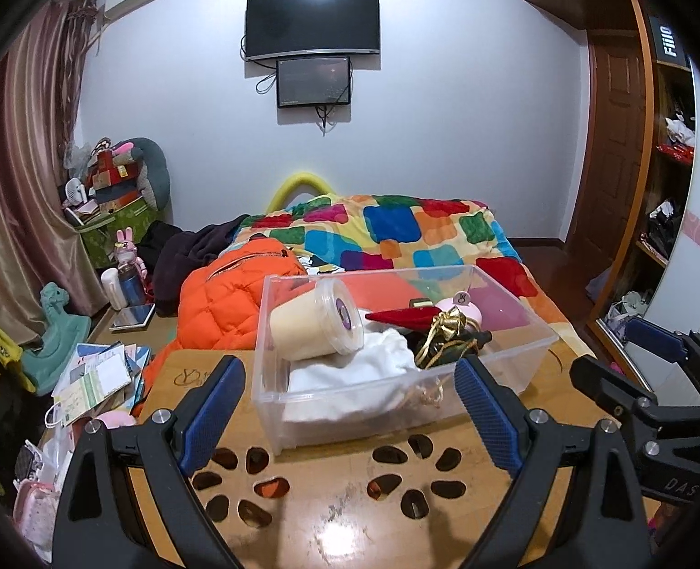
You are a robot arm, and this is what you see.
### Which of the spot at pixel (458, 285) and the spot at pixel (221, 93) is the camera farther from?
The spot at pixel (221, 93)

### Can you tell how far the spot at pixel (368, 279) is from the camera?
Around 30.2cm

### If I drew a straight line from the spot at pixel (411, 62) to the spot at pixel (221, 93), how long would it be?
Around 110.1cm

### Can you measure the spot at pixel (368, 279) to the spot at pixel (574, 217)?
Around 239.5cm

